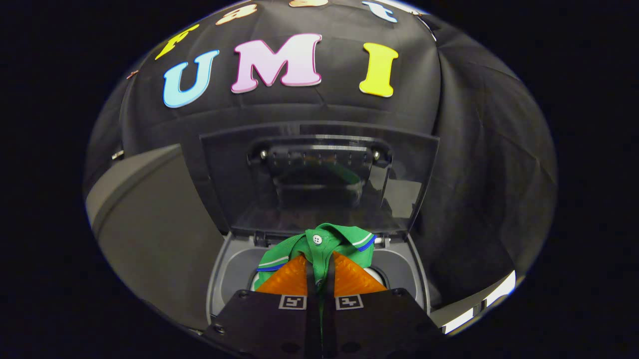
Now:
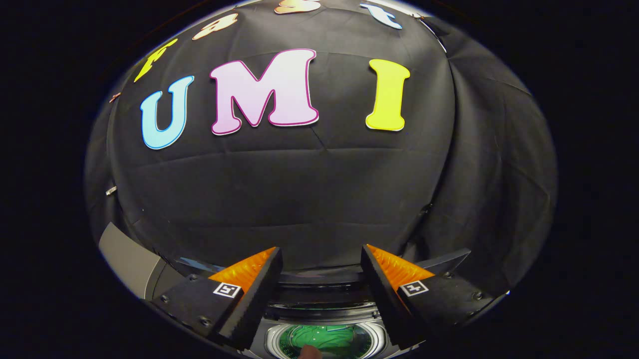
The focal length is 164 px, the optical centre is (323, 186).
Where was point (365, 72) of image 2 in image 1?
[360, 51]
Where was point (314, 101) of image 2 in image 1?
[318, 69]
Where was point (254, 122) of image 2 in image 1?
[269, 83]
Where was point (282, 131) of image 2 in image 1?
[291, 89]
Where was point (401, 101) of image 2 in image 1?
[390, 75]
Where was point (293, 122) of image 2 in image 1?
[300, 83]
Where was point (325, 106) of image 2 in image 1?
[327, 73]
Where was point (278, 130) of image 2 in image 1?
[288, 89]
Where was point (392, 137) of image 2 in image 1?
[382, 101]
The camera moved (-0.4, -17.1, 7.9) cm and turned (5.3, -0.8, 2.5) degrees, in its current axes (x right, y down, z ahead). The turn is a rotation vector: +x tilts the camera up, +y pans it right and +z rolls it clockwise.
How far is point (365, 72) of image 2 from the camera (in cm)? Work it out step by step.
Match in image 1: (360, 51)
Lens distortion: too large to triangulate
Estimated depth ≈ 38.8 cm
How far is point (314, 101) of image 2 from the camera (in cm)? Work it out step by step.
Match in image 1: (318, 69)
Lens distortion: too large to triangulate
Estimated depth ≈ 43.7 cm
